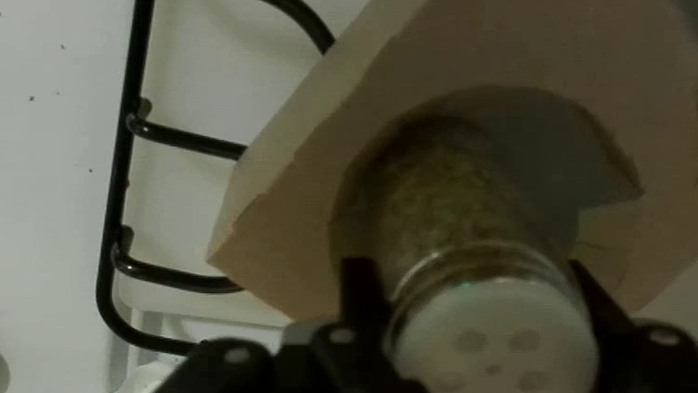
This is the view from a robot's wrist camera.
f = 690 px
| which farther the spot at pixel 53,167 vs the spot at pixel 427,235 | the spot at pixel 53,167 |
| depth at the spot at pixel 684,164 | 18.8 centimeters |
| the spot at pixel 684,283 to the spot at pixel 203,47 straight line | 26.2 centimeters |
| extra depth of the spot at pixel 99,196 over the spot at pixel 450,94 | 12.4 centimeters |
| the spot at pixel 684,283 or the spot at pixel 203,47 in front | the spot at pixel 203,47 |
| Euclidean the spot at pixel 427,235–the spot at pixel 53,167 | 20.3 centimeters |
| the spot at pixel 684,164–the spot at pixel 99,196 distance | 22.8 centimeters |
